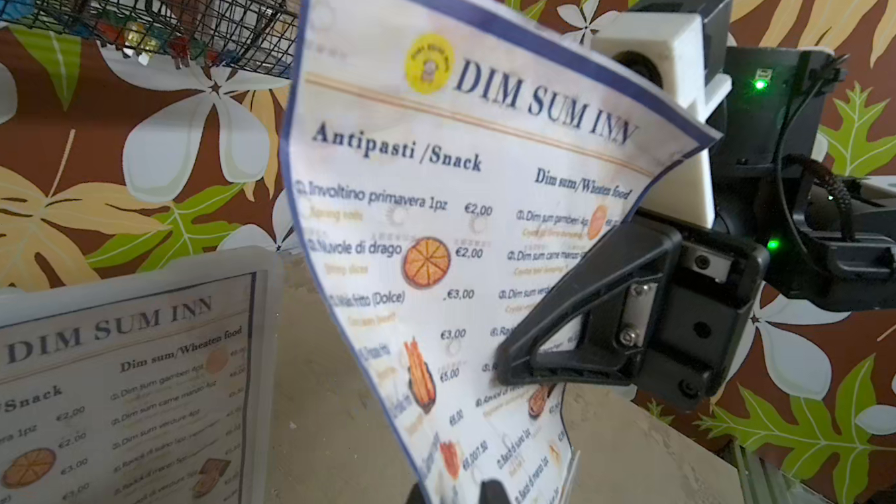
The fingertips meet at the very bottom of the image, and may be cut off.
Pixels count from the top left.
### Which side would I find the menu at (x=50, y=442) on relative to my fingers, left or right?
Pretty sure it's left.

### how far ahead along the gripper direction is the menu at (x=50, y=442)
6.7 cm in the pointing direction.

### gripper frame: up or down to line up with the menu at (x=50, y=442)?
The gripper should go down.

